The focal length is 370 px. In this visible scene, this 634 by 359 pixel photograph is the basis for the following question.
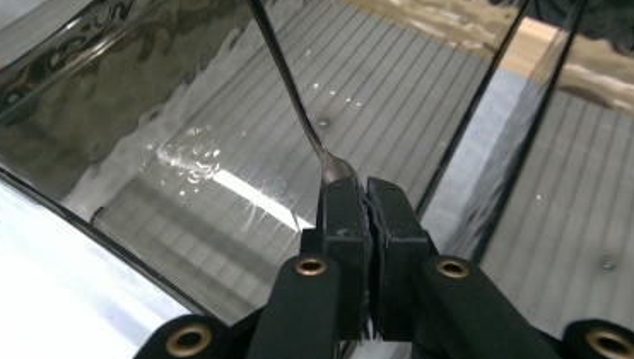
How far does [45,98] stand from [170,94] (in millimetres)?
71

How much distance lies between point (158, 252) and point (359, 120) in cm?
14.0

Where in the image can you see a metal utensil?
(291,94)

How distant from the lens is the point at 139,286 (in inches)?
7.33

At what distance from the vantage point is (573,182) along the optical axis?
21.4 cm

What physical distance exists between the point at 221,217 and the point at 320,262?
0.467ft

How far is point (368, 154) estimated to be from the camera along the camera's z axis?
0.736 feet

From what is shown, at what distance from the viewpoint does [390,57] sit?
264 millimetres

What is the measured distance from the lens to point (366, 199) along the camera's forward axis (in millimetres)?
107

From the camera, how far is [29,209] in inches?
8.15

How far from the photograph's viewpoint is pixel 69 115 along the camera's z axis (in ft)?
0.613

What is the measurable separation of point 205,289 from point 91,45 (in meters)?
0.131

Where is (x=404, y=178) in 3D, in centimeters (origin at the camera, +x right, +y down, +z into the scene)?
(5.1, -0.1, 21.5)

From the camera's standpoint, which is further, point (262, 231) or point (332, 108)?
point (332, 108)

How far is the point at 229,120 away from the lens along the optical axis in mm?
237

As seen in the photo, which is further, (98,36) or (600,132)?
(600,132)

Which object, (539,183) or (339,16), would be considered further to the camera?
(339,16)

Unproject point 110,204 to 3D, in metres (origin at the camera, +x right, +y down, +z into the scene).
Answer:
(-0.115, 0.014, 0.208)
